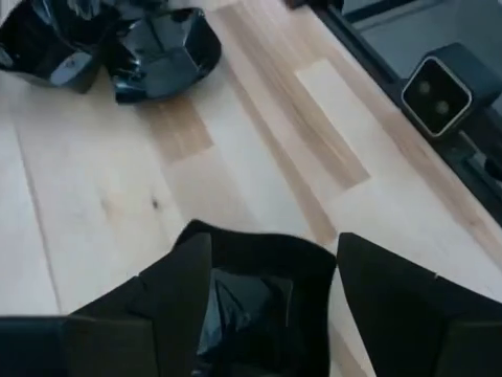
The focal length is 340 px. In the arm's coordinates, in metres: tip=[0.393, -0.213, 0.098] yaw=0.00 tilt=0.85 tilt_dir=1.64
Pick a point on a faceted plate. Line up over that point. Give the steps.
Faceted plate: at (244, 305)
Spot straight below the gripper: (276, 307)
Error right in the image ~ -0.019 m
Error up in the image ~ 0.001 m
Image right, in the arm's axes = (cos(yaw), sin(yaw)) = (cos(0.00), sin(0.00)) = (1.000, 0.000)
Image up, in the arm's axes = (-sin(yaw), cos(yaw)) = (0.000, 1.000)
Move = error right * image right + error up * image up = -0.019 * (1.000, 0.000) + 0.001 * (0.000, 1.000) = (-0.019, 0.001) m
New position = tip + move = (0.393, -0.213) + (-0.019, 0.001) = (0.374, -0.212) m
Length of the move = sqrt((-0.019)**2 + 0.001**2) = 0.019 m
Lined up before moving (within 0.02 m)? 0.019 < 0.02, so yes
